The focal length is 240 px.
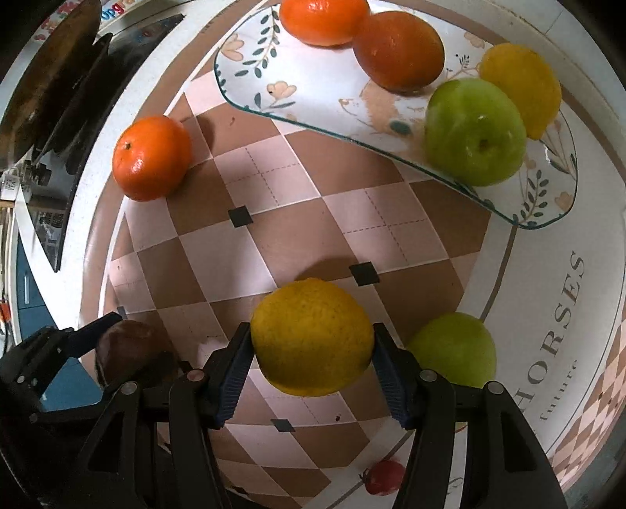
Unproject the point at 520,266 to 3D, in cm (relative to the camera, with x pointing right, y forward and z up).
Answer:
(14.0, 11.7, 0.0)

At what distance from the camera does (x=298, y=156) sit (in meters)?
0.14

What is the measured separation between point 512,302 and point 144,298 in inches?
10.71

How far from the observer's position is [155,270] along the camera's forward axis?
0.16 metres

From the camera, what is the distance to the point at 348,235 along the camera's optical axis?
13.5cm

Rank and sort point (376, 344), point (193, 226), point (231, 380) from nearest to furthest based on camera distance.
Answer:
point (231, 380)
point (376, 344)
point (193, 226)

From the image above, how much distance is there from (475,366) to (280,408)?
4.90 inches

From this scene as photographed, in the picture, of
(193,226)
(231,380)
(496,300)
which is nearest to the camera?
(231,380)

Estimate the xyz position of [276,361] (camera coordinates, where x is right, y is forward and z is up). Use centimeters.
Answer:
(-1.4, 9.1, -3.8)

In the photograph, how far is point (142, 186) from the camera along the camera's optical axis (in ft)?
0.39

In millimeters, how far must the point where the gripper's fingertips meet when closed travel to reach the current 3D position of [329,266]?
38

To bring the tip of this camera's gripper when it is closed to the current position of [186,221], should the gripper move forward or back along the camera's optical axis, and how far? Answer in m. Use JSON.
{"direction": "forward", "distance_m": 0.023}

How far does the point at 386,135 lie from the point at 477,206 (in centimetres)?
7.1

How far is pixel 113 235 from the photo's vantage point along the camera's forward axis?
0.545 ft

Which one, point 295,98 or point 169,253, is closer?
point 295,98

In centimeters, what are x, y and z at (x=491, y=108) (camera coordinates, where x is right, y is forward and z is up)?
(7.2, 6.1, 6.3)

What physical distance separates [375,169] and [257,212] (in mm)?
75

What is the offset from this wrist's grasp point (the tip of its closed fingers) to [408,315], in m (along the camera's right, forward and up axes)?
(0.055, 0.002, 0.008)

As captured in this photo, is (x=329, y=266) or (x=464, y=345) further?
(x=329, y=266)

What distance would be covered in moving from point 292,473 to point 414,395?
0.16 meters

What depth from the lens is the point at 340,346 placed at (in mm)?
87

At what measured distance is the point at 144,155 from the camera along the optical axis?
11.0 cm

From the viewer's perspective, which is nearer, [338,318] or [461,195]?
[338,318]

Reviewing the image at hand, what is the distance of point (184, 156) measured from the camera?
0.429 feet

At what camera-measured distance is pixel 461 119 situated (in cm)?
7.0

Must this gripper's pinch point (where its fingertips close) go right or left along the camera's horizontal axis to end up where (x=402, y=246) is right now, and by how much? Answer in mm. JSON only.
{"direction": "right", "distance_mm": 50}

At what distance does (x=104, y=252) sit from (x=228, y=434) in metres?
0.20
